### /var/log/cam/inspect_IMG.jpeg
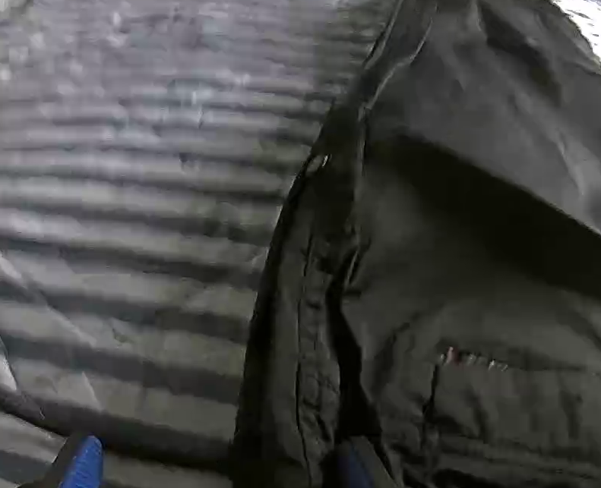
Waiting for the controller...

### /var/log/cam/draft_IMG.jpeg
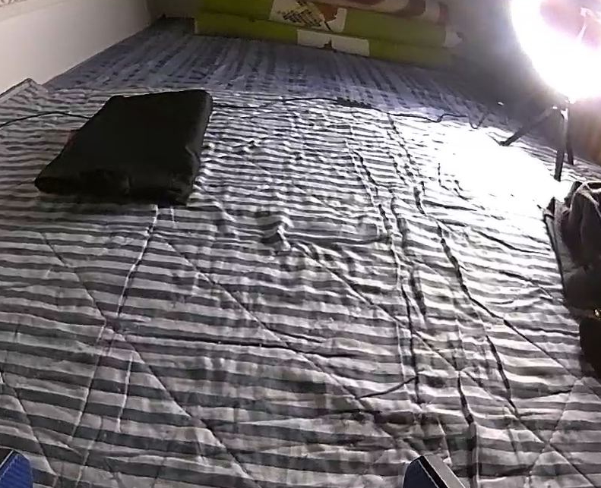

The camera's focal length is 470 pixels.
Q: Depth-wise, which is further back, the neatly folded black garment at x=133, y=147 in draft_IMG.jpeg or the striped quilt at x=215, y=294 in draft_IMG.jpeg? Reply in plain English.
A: Given the neatly folded black garment at x=133, y=147 in draft_IMG.jpeg and the striped quilt at x=215, y=294 in draft_IMG.jpeg, the farther one from the lens is the neatly folded black garment.
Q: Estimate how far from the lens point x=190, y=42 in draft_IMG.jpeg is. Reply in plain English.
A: The camera sees point x=190, y=42 in draft_IMG.jpeg at a depth of 141.7 centimetres.
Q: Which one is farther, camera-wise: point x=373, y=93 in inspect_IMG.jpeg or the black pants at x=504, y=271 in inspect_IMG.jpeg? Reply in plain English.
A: Depth comparison of point x=373, y=93 in inspect_IMG.jpeg and the black pants at x=504, y=271 in inspect_IMG.jpeg: the farther is point x=373, y=93 in inspect_IMG.jpeg.
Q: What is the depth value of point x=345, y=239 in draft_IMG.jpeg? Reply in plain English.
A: From where the picture was taken, point x=345, y=239 in draft_IMG.jpeg is about 54.9 centimetres away.
